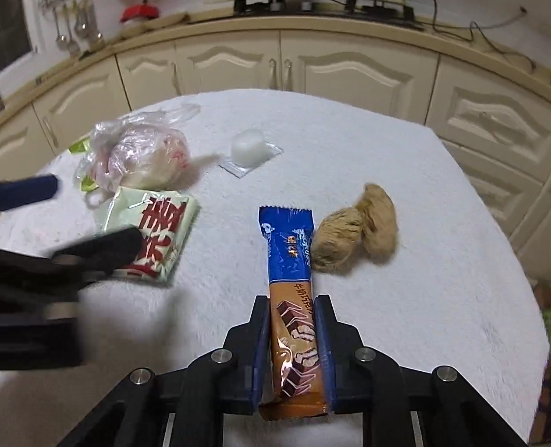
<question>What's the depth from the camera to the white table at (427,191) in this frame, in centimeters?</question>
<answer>17.2</answer>
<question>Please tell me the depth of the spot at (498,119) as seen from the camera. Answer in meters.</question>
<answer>0.442</answer>
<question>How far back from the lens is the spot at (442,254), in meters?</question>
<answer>0.135</answer>
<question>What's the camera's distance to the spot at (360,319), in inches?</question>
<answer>4.7</answer>
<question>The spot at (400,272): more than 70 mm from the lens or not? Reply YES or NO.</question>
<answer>YES</answer>
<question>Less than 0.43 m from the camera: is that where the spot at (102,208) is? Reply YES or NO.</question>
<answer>YES</answer>
